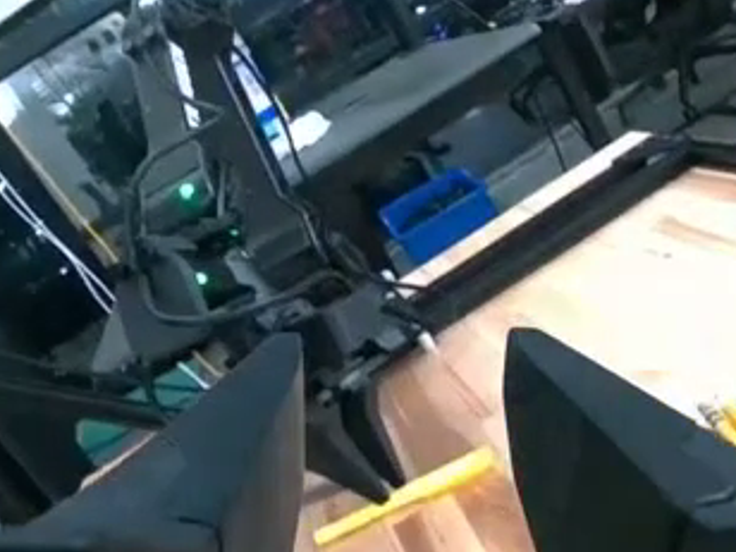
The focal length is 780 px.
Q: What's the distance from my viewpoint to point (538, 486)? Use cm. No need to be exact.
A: approximately 9 centimetres
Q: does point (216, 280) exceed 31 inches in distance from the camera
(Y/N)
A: N
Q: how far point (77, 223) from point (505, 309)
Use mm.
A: approximately 3204 millimetres
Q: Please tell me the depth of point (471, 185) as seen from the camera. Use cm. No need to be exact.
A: approximately 331 centimetres
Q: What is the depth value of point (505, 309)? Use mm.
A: approximately 702 millimetres
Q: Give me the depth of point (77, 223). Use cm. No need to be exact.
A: approximately 353 centimetres
